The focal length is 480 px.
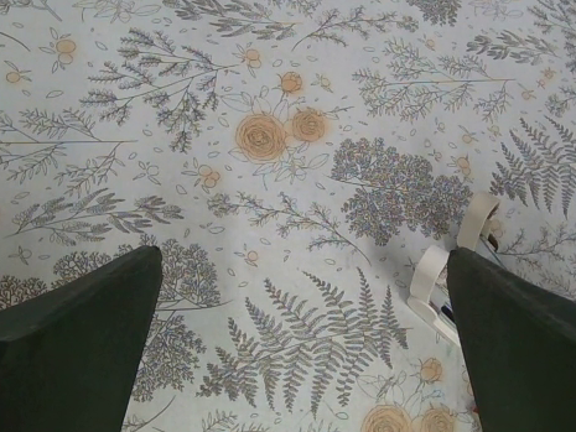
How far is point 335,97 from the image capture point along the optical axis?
15.60 inches

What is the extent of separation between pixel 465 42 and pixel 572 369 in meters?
0.43

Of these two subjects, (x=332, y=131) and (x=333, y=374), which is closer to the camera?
(x=333, y=374)

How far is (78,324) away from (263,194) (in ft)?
0.87

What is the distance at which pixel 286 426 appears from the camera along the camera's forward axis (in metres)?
0.33

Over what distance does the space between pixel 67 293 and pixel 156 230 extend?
23.7cm

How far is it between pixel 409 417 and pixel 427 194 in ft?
0.57

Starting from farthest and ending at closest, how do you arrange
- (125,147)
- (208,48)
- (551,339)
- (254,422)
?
1. (208,48)
2. (125,147)
3. (254,422)
4. (551,339)

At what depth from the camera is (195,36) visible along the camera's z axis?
1.247 feet

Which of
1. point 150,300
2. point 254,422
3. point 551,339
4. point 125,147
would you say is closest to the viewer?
point 551,339

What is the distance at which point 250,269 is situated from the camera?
0.35 meters

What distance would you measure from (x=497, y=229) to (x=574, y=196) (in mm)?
96

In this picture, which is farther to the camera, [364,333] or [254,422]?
[364,333]

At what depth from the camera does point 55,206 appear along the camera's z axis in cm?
32.9

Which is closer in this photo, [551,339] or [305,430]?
[551,339]

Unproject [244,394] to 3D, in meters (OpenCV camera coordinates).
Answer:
(-0.029, 0.120, 0.330)

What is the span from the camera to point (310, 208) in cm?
37.0

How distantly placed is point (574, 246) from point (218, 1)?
1.233 feet

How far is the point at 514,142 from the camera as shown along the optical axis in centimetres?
42.9

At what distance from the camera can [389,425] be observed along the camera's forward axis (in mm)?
347

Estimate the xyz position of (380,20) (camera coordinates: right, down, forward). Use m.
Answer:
(0.084, -0.178, 0.426)

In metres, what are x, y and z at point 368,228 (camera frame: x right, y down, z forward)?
(0.063, 0.009, 0.377)

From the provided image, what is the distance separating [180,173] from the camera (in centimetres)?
35.3
